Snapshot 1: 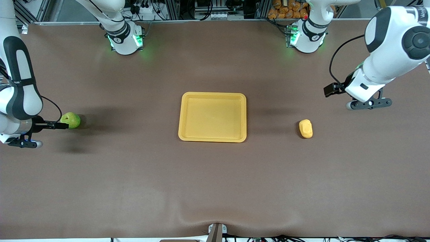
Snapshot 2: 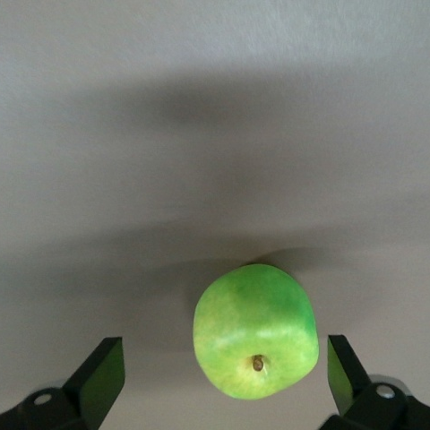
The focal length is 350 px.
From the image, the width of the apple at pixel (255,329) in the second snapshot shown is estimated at 78 millimetres.
